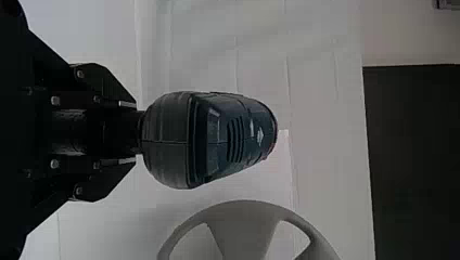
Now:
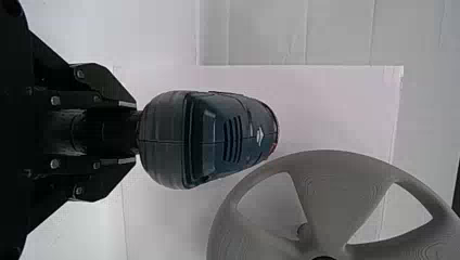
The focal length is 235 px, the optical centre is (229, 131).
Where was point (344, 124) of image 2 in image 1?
[253, 176]
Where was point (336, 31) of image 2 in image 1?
[261, 89]
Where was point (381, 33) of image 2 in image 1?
[295, 89]
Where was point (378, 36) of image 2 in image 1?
[293, 92]
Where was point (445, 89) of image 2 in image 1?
[348, 130]
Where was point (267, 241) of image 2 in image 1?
out of view
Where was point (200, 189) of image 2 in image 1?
[139, 246]
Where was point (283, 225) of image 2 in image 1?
out of view
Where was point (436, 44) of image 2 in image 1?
[336, 97]
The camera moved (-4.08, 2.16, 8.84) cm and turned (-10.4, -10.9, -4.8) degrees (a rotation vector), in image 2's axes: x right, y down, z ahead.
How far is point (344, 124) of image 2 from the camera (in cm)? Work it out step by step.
In image 1: (253, 176)
Lens distortion: small
Without the rotation = (253, 176) rotated by (10.4, 10.9, 4.8) degrees = (297, 137)
Parallax in x = 297 - 344 = -47 px
Pixels from centre = 297 - 229 = 68 px
Depth = (focal length · move right - pixels from centre · move ahead) / parallax = (235 · (-4.08) - 68 · 8.84) / (-47) = (-958.8 - 601.12) / (-47) = -1559.92 / (-47) = 33.2 cm
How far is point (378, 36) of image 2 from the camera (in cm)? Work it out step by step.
In image 1: (293, 92)
Lens distortion: small
Without the rotation = (293, 92) rotated by (10.4, 10.9, 4.8) degrees = (354, 50)
Parallax in x = 354 - 378 = -24 px
Pixels from centre = 354 - 229 = 125 px
Depth = (focal length · move right - pixels from centre · move ahead) / parallax = (235 · (-4.08) - 125 · 8.84) / (-24) = (-958.8 - 1105) / (-24) = -2063.8 / (-24) = 86.0 cm
